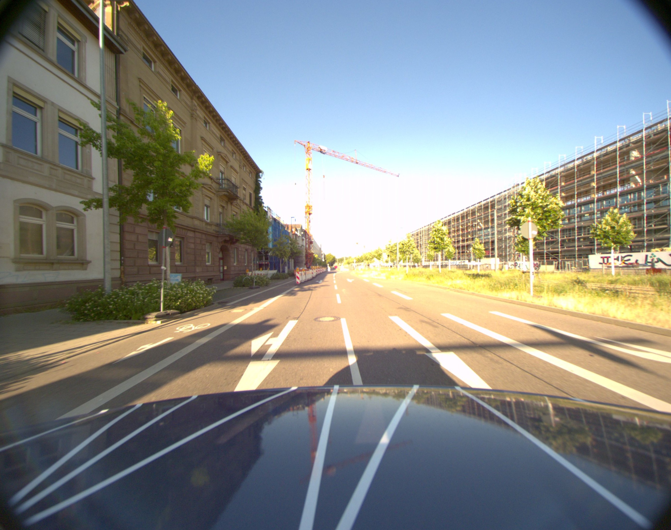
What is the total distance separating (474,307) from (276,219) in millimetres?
33343

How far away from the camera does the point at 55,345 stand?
5324mm

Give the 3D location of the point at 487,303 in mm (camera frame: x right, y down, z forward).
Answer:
(5946, 1403, 9309)

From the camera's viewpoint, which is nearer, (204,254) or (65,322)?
(65,322)

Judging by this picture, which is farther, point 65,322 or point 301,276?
point 301,276

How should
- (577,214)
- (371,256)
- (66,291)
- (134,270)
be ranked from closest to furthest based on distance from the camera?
(66,291) < (134,270) < (577,214) < (371,256)

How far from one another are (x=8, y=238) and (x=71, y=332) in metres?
4.75

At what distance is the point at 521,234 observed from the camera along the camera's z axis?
820cm

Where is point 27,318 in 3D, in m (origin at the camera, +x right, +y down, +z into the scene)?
(-10.12, 1.65, 7.70)

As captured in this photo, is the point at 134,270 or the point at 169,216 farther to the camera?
the point at 134,270

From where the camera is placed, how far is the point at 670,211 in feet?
101

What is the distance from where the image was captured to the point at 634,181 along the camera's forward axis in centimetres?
3564

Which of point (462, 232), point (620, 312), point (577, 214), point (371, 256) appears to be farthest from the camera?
point (462, 232)

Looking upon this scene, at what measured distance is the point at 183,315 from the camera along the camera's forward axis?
844cm

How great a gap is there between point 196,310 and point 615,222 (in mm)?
32478

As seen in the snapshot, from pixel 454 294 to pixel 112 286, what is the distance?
1654cm

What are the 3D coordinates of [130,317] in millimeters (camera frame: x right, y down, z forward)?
(-6120, 1489, 6995)

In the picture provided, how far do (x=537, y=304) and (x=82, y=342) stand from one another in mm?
12673

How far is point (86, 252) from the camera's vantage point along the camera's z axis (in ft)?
32.9

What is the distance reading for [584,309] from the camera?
266 inches

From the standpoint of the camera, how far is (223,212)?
23.0m

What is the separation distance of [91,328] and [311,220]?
138 ft

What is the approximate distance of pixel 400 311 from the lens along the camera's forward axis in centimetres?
834
